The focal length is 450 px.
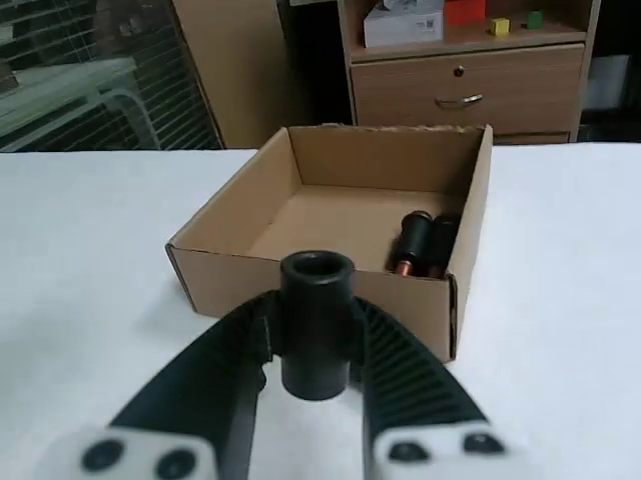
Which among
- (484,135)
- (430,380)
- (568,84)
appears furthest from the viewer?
(568,84)

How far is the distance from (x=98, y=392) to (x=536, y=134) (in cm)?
122.8

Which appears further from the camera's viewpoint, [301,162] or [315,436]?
[301,162]

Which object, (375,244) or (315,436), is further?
(375,244)

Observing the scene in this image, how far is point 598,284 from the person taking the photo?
0.288 m

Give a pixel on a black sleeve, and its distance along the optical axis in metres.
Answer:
(315, 301), 0.124 metres

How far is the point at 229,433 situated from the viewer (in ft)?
0.272

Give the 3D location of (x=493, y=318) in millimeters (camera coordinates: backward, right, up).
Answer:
(-279, 101, -48)

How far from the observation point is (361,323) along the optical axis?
0.125 m

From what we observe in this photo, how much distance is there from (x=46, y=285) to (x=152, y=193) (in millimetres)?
148

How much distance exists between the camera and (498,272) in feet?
1.019

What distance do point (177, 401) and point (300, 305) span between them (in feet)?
0.145

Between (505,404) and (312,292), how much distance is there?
0.536ft

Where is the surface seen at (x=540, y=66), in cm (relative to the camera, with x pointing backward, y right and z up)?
(-109.7, 51.1, 42.1)

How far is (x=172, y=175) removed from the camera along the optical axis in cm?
51.7

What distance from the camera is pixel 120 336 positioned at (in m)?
0.314

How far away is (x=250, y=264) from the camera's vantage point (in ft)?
0.889

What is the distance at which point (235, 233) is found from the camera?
13.92 inches
